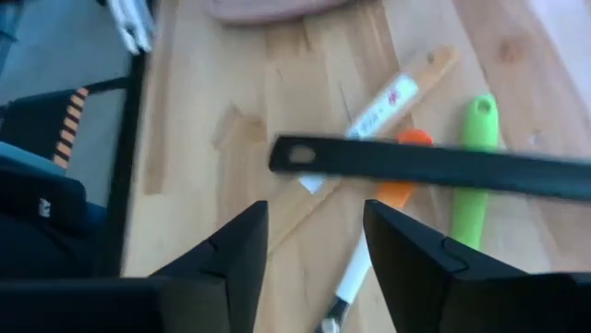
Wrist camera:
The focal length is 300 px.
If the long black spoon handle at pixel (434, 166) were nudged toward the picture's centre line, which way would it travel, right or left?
Left

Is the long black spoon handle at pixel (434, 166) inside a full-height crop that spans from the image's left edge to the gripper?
No

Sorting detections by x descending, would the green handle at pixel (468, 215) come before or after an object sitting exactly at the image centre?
Before

